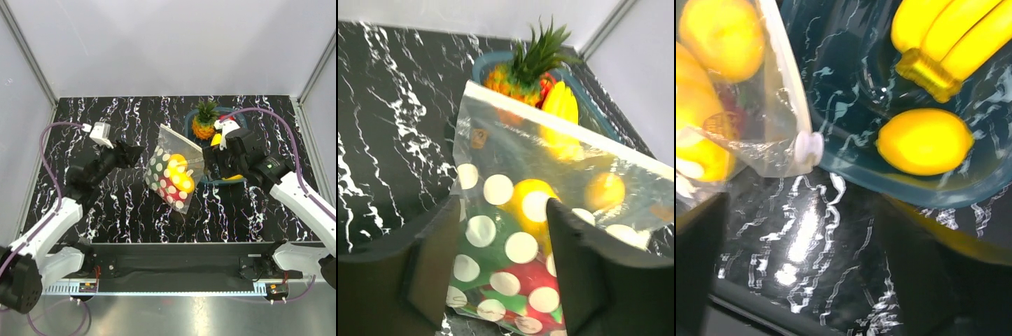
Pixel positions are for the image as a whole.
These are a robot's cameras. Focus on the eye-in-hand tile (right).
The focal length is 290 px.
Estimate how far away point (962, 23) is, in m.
0.285
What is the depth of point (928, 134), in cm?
27.4
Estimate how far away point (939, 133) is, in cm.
27.3
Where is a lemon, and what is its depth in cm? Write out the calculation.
Pixel: (925, 140)
Opposite edges: (875, 142), (974, 142)
Apparent span = 974 - 875 = 99 px
True span ≈ 9.5 cm
Depth = focal length · true span / apparent span = 290 · 9.5 / 99 = 27.8 cm
